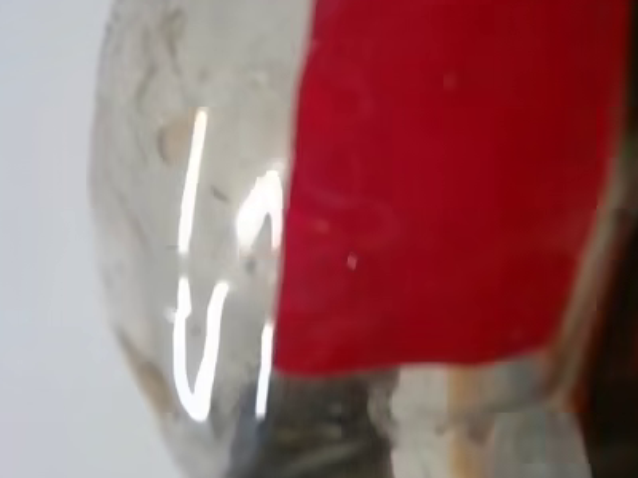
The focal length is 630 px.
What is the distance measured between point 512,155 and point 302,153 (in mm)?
48

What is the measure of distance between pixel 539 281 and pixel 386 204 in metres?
0.039

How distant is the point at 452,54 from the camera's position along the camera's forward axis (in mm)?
139

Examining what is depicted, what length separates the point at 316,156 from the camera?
0.142 meters

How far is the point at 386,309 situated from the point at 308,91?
54 mm

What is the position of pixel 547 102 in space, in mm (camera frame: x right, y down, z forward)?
(54, -32, 144)

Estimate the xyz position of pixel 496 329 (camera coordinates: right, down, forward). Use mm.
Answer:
(38, 19, 132)

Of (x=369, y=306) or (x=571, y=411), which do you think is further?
(x=369, y=306)

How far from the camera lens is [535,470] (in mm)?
62

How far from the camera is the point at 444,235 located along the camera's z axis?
134 mm

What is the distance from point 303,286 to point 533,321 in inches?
1.99

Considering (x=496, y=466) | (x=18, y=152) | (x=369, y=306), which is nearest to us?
(x=496, y=466)

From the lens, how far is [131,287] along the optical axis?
0.224 meters

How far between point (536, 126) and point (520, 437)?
95 millimetres

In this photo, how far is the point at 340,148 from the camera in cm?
14.0

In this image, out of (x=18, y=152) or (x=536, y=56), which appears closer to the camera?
(x=536, y=56)

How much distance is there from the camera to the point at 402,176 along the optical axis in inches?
5.32

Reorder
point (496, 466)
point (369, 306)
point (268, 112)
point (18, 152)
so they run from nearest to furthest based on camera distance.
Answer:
point (496, 466), point (369, 306), point (268, 112), point (18, 152)

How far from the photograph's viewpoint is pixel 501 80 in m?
0.139

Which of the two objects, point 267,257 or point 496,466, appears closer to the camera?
point 496,466

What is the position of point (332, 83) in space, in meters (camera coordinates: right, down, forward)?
(0.003, -0.036, 0.144)

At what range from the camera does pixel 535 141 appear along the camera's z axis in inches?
5.56

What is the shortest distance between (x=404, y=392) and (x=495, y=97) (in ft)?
0.265
